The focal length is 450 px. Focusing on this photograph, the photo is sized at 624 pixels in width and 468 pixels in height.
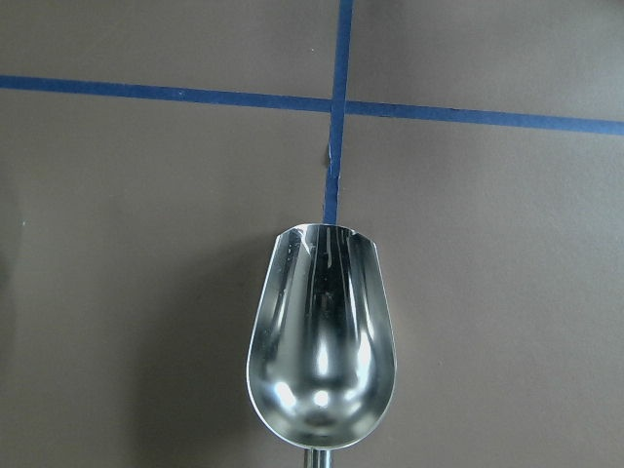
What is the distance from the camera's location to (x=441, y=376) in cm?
33.4

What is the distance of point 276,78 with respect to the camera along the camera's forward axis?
340 millimetres

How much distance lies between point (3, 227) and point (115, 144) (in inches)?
4.04

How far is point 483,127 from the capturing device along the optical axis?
1.120ft

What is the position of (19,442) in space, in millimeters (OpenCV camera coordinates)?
(-214, 153, 326)

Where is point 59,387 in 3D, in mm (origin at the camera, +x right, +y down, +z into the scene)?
(-185, 113, 329)

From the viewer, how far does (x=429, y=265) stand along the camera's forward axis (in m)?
0.337

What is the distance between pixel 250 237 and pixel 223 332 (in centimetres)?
7.3

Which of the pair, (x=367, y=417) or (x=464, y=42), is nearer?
(x=367, y=417)

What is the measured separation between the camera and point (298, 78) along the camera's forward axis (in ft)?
1.117

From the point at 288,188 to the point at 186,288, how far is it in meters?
0.105

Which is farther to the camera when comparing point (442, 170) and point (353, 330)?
point (442, 170)

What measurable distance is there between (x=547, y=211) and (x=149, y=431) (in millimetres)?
337

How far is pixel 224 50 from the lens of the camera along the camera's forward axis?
340 millimetres

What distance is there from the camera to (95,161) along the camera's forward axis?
0.336 m

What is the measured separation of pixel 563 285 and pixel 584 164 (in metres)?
0.093

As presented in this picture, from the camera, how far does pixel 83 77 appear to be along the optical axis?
1.108ft

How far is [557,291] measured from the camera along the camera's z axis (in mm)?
338

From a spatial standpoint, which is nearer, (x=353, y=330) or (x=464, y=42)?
(x=353, y=330)

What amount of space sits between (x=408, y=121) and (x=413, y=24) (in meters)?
0.075

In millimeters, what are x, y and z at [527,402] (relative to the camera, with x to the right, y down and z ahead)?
(159, 126, 334)
